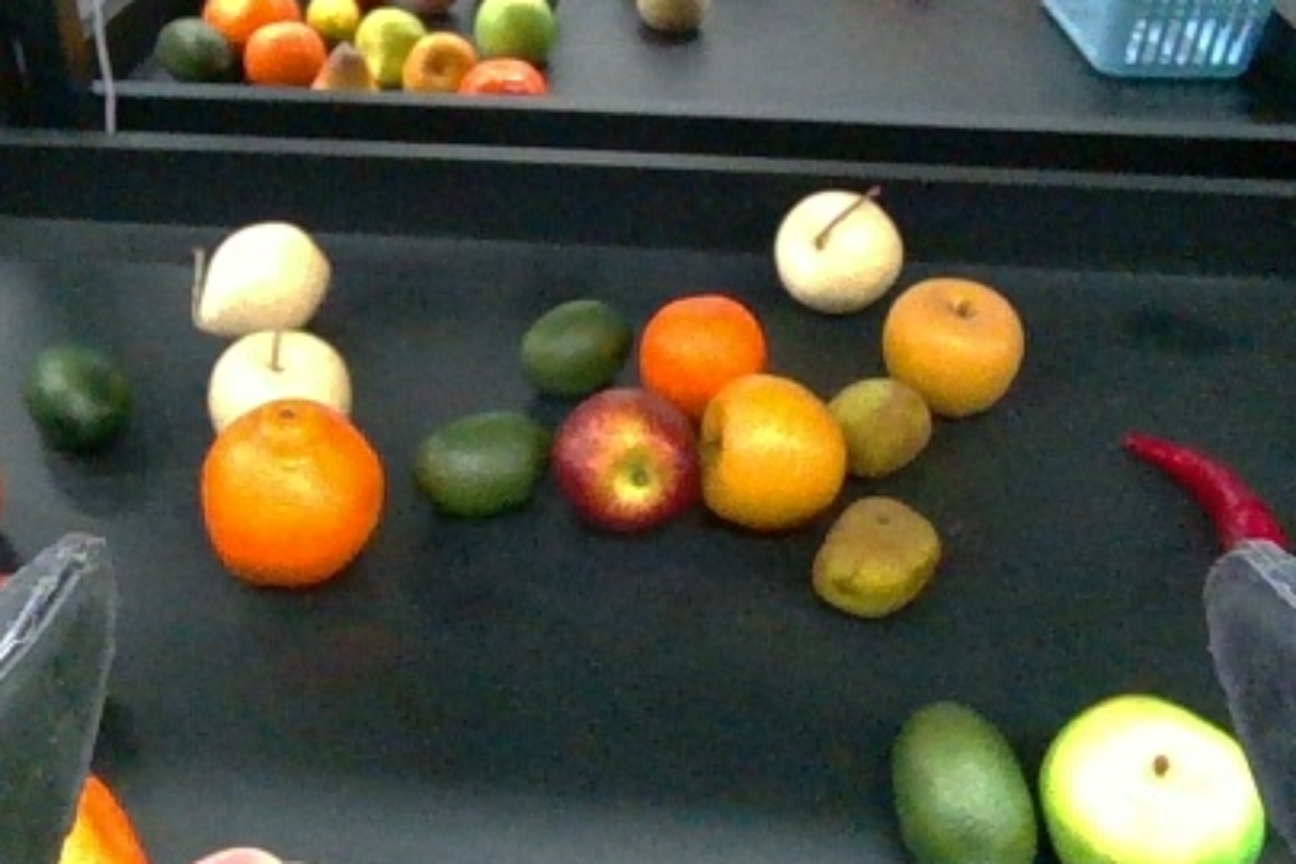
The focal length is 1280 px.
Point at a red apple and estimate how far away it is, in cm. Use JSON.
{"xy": [622, 459], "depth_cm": 70.3}
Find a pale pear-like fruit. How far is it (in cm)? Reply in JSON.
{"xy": [267, 276], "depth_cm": 86.4}
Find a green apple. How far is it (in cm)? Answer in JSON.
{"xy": [1147, 795], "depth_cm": 51.4}
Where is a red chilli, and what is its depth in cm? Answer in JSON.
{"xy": [1233, 507], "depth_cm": 70.1}
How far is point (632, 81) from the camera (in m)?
1.300
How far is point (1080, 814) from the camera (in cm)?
52.1
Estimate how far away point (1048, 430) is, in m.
0.793
